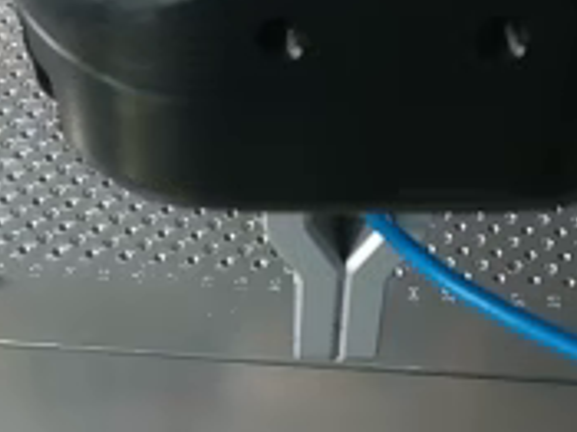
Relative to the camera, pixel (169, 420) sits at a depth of 0.508 m.
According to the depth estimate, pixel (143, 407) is 0.513 m from the camera.
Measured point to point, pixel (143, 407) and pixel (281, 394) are 0.073 m apart.
